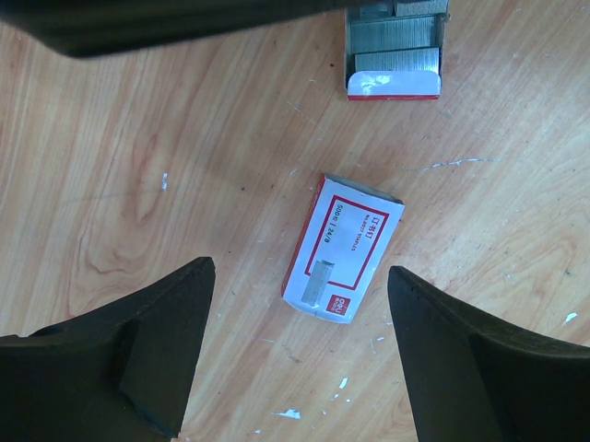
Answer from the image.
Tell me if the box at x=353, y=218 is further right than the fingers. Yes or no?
Yes.
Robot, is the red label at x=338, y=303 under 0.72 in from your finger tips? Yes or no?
No.
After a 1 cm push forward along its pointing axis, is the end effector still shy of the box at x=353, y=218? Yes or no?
Yes.
